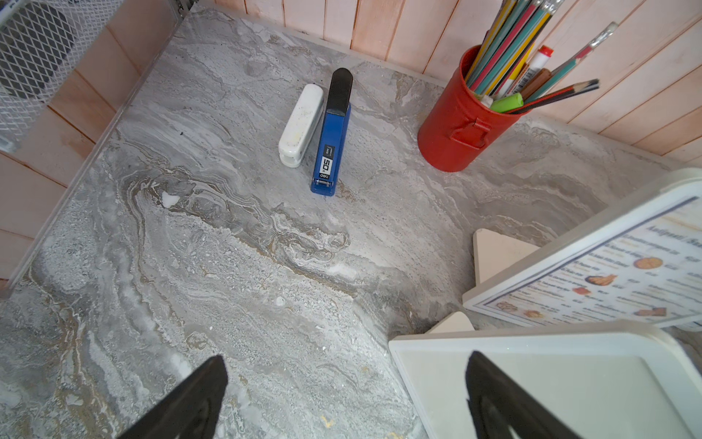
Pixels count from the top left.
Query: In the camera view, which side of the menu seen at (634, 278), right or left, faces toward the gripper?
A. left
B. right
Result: A
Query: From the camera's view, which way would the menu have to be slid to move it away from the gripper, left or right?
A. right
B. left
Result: A
